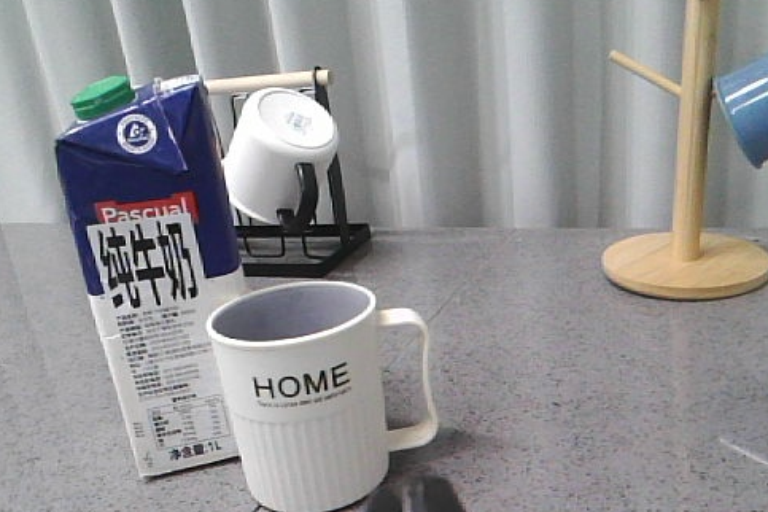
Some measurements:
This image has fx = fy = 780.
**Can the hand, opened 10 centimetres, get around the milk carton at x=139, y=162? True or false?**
True

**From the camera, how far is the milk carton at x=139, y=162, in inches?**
Roughly 14.9 inches

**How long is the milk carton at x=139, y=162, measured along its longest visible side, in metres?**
Roughly 0.209 metres

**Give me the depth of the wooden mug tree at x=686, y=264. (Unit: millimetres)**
Roughly 624 millimetres

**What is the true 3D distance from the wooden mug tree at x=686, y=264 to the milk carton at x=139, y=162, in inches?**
Roughly 17.0 inches

